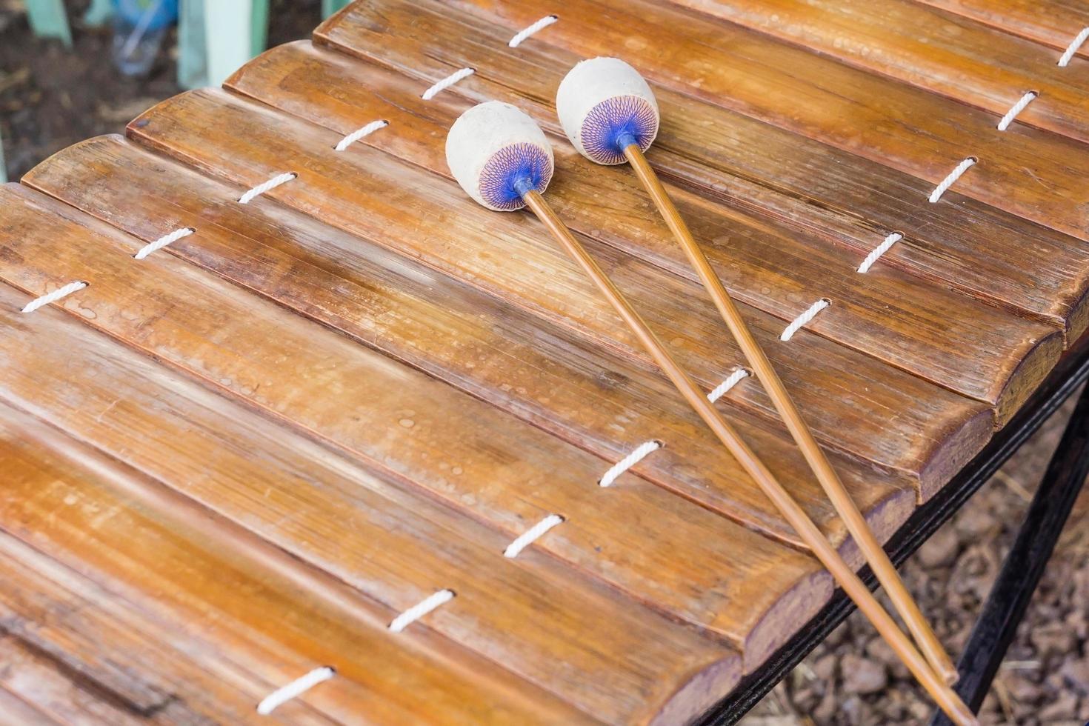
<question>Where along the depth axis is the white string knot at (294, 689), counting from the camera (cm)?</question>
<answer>74.0 cm</answer>
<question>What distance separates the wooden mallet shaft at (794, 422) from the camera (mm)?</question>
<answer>814 mm</answer>
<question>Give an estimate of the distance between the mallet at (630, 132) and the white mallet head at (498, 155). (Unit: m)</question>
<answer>0.075 m</answer>
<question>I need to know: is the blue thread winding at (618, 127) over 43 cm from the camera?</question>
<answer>Yep</answer>
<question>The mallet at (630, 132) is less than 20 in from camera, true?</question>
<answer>Nope</answer>
